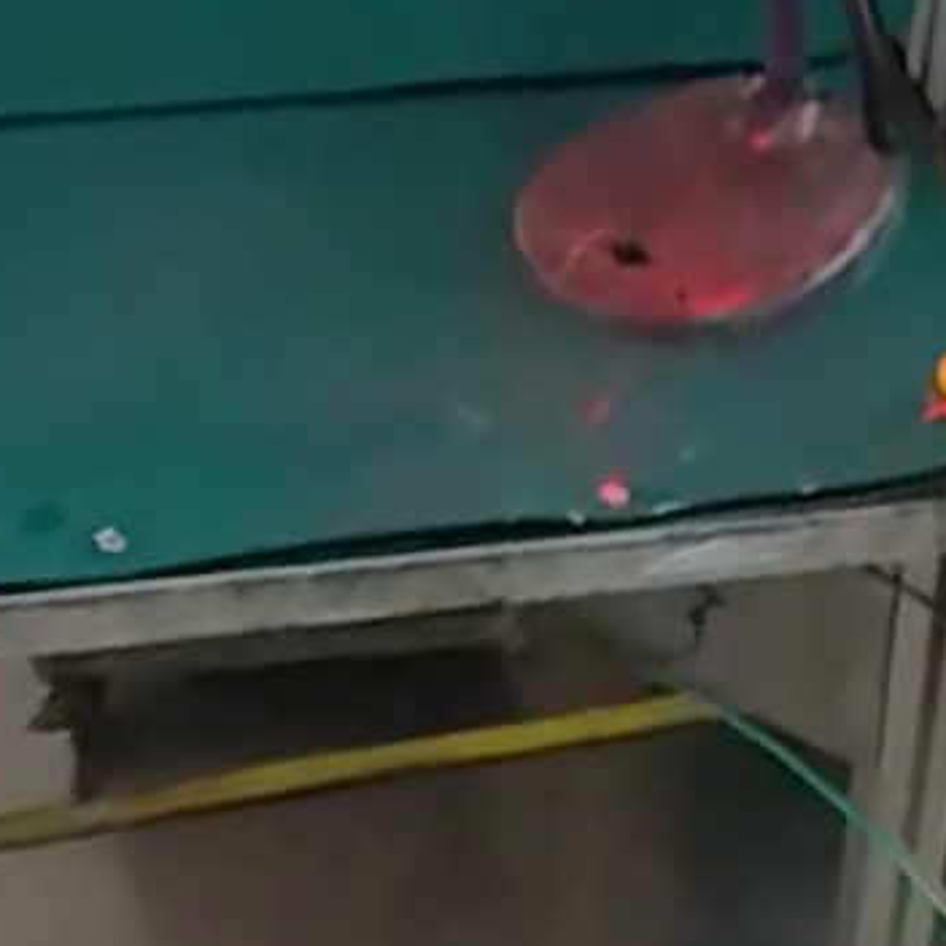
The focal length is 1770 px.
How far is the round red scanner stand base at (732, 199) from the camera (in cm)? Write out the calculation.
Edges: (554, 298), (898, 156)
Actual size ≈ 11.5 cm
Size in the image = sqrt((898 - 554)^2 + (298 - 156)^2) = 372 px
Depth = focal length * actual size / size in the image = 1770 * 11.5 / 372 = 54.7 cm
